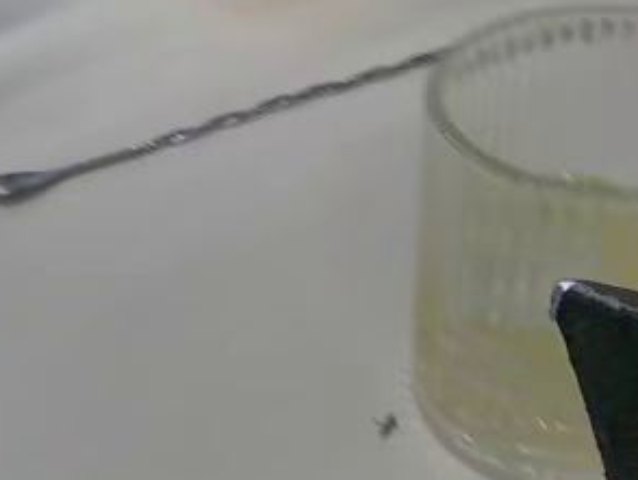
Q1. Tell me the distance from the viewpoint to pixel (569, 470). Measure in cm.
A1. It's about 20.9 cm away.

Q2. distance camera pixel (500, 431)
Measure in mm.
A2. Maybe 211 mm.

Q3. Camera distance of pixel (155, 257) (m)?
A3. It's about 0.272 m away.

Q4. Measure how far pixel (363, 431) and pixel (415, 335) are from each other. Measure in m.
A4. Somewhere around 0.028 m.

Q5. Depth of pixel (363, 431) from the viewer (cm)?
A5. Roughly 22.4 cm.

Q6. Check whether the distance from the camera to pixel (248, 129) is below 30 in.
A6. yes

